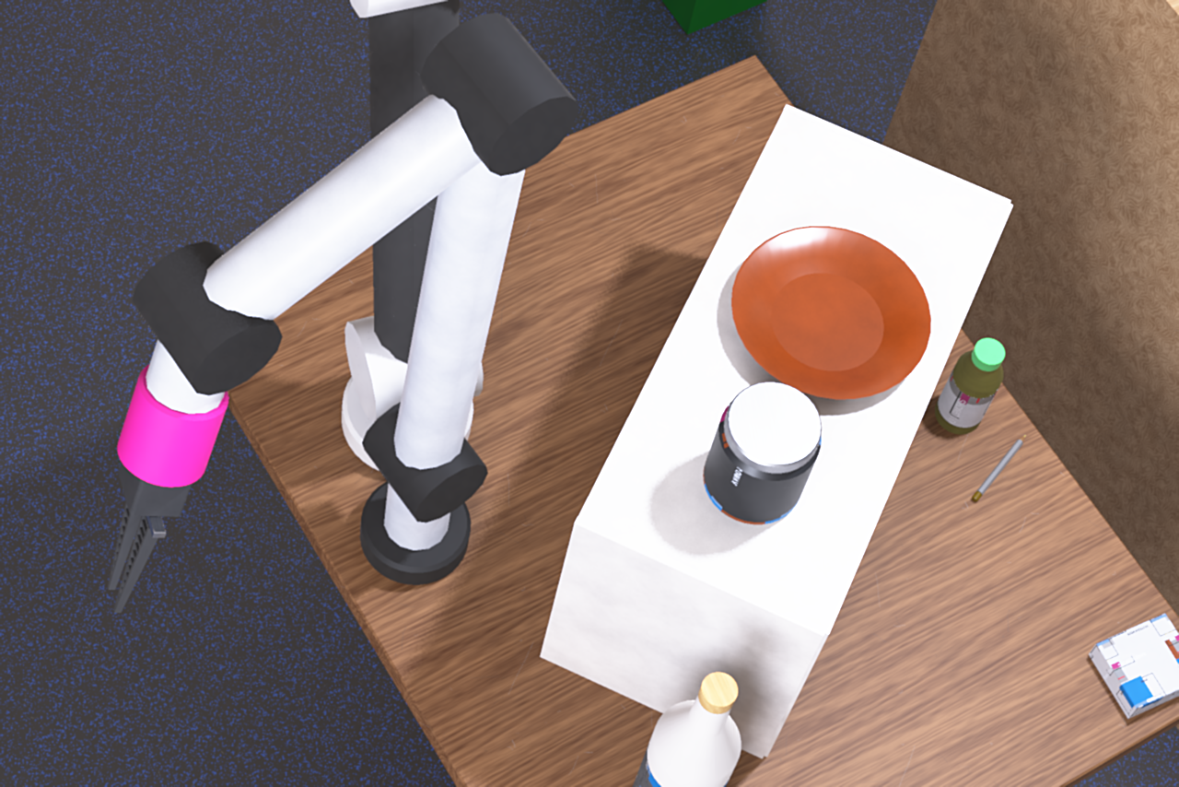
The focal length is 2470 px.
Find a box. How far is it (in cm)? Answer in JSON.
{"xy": [1140, 664], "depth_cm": 237.6}
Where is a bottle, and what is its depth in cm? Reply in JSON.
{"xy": [694, 740], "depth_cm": 206.2}
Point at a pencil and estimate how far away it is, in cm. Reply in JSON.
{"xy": [998, 469], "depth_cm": 248.8}
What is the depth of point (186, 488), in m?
1.96
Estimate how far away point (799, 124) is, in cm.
232.7
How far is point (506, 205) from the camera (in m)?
1.86
